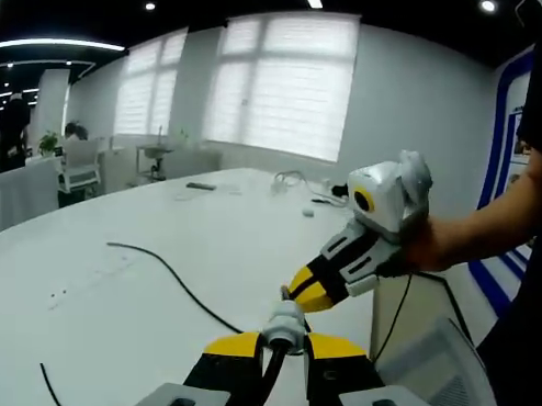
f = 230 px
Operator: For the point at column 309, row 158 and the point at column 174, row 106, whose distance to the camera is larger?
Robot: The point at column 174, row 106.
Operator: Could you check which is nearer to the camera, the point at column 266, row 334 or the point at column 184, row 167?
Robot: The point at column 266, row 334.
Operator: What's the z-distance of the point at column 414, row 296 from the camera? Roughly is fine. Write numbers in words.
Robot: One hundred seventy-eight centimetres.
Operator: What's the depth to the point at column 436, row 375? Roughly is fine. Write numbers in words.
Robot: Nineteen centimetres.
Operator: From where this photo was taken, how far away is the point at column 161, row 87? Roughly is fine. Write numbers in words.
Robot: Three hundred nineteen centimetres.
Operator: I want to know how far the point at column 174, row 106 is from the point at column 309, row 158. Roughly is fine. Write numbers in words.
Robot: Two hundred twenty-five centimetres.
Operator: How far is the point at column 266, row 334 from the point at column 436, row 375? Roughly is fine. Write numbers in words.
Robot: Twenty-nine centimetres.
